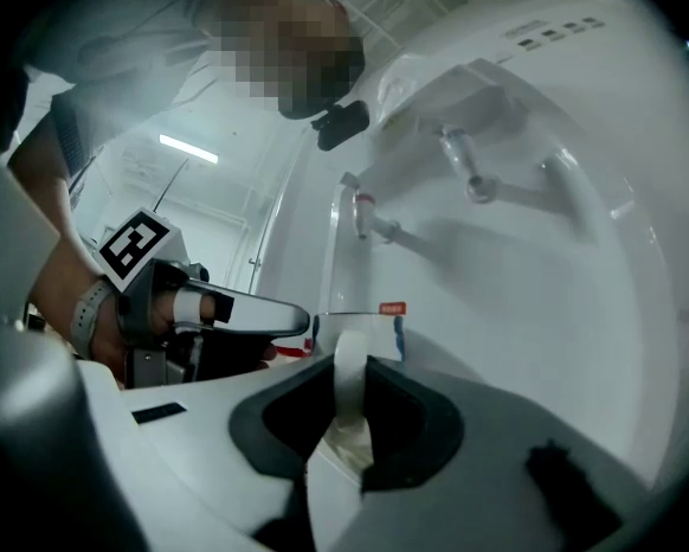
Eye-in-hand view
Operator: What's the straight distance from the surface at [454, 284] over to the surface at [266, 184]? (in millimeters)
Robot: 4064 millimeters
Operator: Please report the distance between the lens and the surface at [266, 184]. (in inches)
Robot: 129.6 inches
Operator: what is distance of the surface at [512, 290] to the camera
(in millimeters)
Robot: 93 millimeters
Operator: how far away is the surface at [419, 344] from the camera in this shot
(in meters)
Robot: 0.143 meters
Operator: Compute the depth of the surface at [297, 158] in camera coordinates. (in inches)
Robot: 33.2 inches
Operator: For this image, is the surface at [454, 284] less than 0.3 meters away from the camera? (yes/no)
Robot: yes
